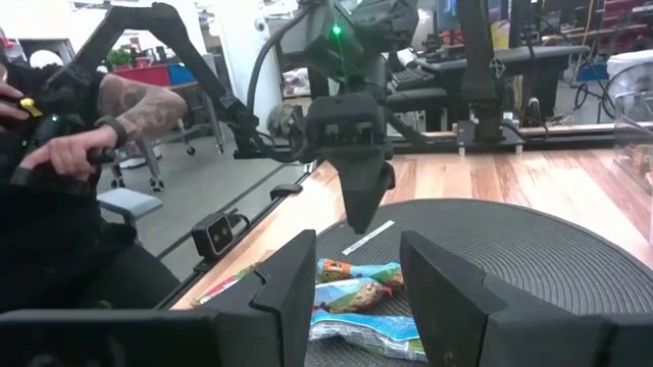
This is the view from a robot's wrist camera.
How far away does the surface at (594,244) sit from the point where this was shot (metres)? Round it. ~0.37 m
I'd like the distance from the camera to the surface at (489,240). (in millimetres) ~403 mm
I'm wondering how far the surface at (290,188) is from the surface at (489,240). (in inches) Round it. ~15 in
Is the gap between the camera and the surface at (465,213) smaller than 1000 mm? Yes
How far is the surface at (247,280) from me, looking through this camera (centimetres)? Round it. ~7 cm
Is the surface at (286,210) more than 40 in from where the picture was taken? No
